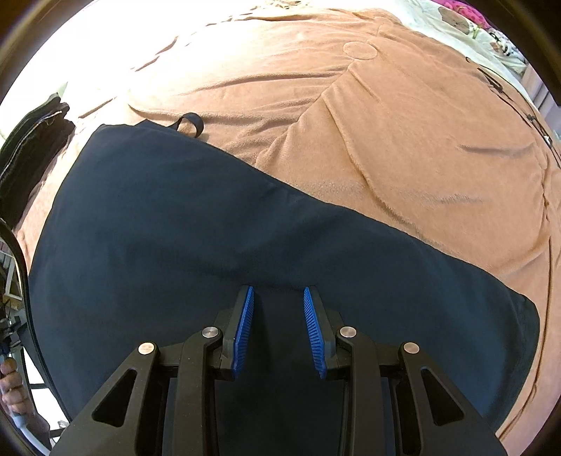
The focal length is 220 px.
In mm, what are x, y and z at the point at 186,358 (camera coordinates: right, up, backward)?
(-33, -44, -67)

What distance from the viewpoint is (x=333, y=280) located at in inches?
4.77

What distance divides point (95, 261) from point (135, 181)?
0.069 meters

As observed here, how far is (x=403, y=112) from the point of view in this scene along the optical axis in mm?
163

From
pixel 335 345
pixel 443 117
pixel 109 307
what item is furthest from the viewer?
pixel 443 117

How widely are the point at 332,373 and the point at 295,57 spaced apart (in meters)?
0.333

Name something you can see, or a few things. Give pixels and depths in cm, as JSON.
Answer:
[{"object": "brown blanket", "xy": [403, 140], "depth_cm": 14.9}]

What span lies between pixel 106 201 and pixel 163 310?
0.329ft

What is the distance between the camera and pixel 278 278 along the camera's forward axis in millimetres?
125

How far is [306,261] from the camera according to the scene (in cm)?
12.5

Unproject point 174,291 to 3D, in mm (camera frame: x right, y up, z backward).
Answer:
(-61, -32, -119)

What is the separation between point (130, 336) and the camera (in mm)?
105

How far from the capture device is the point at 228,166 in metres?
0.149

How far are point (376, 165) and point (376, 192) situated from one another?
0.024 metres

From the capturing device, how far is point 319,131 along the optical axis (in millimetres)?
160

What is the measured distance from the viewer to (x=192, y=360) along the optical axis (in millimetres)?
67

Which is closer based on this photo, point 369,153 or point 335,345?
point 335,345

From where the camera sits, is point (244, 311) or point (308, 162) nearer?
point (244, 311)
